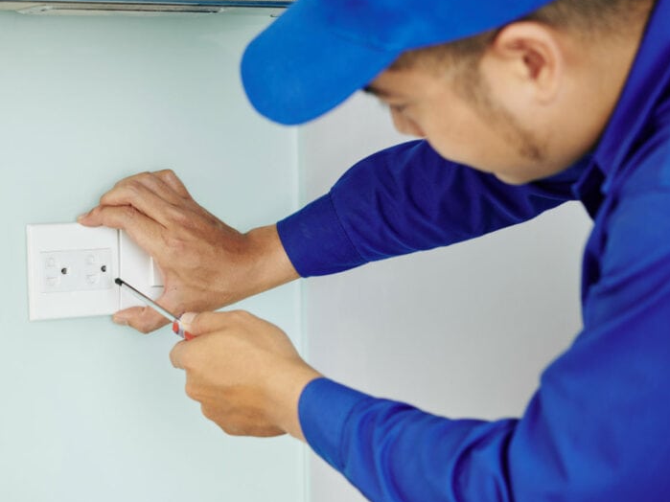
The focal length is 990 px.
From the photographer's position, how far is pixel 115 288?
1.00 meters

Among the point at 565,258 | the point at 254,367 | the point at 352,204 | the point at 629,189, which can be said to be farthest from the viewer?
the point at 565,258

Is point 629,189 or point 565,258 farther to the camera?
point 565,258

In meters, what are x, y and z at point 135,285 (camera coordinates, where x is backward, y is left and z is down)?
(-1.01, 0.20, 0.04)

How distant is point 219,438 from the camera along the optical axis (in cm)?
111

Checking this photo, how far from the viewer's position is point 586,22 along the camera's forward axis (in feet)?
2.10

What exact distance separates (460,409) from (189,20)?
0.56 meters

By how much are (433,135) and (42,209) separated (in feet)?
1.50

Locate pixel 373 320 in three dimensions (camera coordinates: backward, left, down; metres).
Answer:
(-1.16, -0.04, 0.08)

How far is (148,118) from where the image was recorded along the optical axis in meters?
1.02

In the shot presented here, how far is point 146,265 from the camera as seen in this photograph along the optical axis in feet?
3.31

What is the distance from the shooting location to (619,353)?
23.1 inches

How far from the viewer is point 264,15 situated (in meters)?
1.03

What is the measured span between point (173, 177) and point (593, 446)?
564mm

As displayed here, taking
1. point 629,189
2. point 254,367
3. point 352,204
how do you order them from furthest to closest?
point 352,204, point 254,367, point 629,189

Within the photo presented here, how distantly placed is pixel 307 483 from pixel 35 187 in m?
0.48

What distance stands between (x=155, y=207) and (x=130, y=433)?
0.83 feet

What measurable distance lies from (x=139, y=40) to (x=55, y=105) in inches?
4.3

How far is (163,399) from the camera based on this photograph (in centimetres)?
106

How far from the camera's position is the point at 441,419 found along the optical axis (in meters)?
0.68

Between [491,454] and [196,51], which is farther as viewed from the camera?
[196,51]

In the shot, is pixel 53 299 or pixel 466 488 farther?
pixel 53 299

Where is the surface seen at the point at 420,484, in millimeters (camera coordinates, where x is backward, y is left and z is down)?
(-653, -56, 154)
